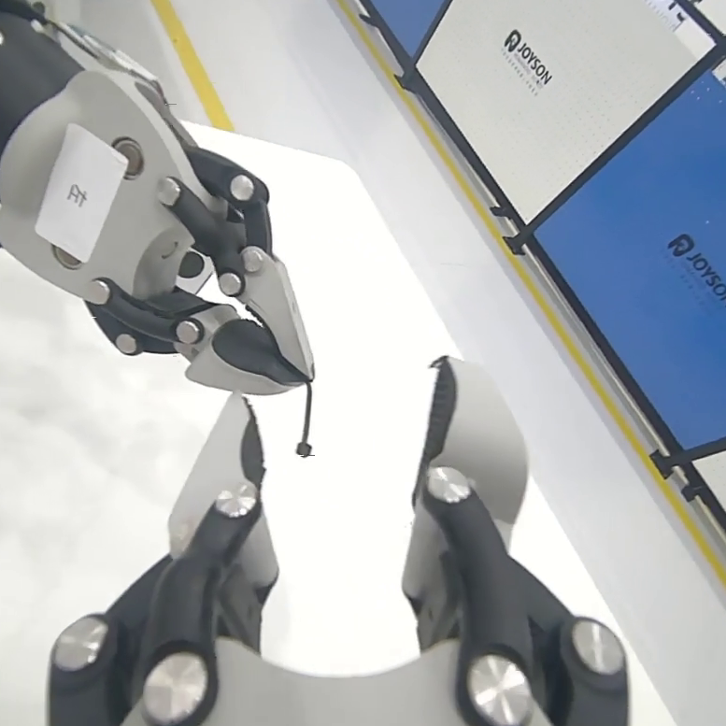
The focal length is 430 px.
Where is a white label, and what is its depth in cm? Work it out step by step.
Pixel: (89, 172)
Endpoints: (57, 246), (100, 139)
Span in pixels = sqrt((100 - 57)^2 + (246 - 139)^2) = 115 px
Actual span ≈ 3.8 cm
Distance from the camera = focal length * actual span / span in pixels = 430 * 3.8 / 115 = 14.2 cm
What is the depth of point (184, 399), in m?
0.358
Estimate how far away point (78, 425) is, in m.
0.305
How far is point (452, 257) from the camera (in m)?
1.886
